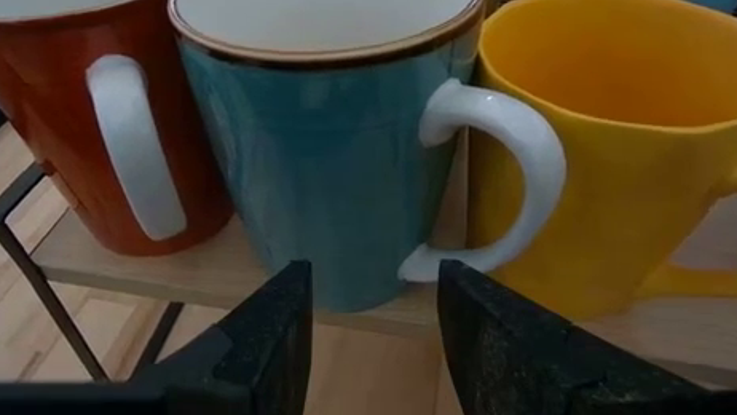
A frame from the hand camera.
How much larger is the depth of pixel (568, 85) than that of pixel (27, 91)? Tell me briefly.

Something like 4.1 centimeters.

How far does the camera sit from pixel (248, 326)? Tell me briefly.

About 7.3 centimeters.

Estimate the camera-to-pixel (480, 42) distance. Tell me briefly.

16.3 centimeters.

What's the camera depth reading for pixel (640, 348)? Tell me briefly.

19.3 centimeters.

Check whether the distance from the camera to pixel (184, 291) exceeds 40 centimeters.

No.

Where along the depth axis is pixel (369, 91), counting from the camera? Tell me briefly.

The depth is 12.9 centimeters.

